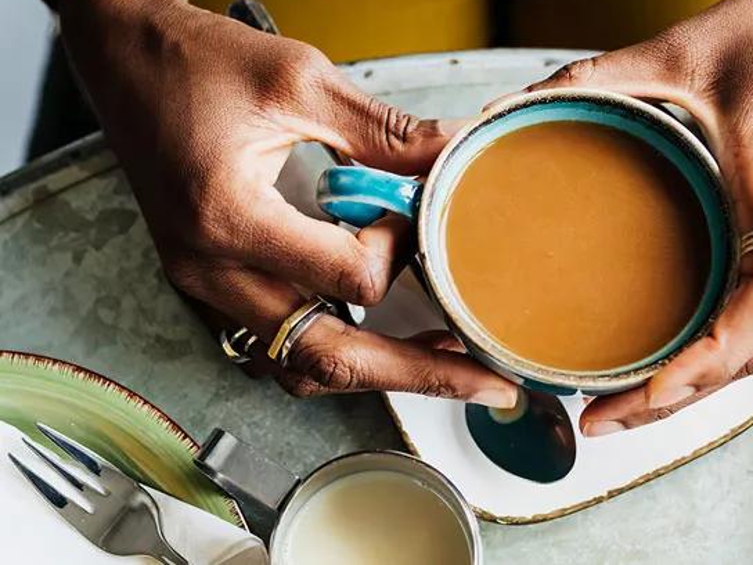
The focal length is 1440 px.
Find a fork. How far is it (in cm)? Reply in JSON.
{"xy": [105, 497], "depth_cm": 47.2}
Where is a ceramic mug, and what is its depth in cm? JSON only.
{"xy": [450, 168], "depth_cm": 44.2}
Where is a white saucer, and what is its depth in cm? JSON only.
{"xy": [595, 456], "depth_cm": 50.2}
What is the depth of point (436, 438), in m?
0.504
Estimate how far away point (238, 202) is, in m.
0.467
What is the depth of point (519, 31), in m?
0.725
